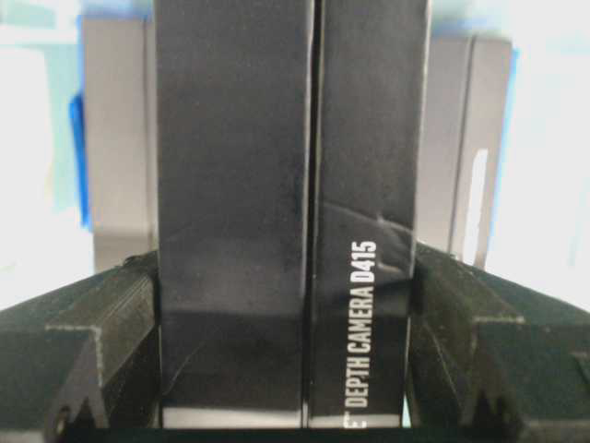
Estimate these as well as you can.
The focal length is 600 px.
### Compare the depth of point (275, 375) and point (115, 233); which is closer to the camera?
point (275, 375)

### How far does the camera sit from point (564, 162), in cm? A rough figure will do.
approx. 42 cm

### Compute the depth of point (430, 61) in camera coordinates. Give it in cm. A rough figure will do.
approx. 29 cm

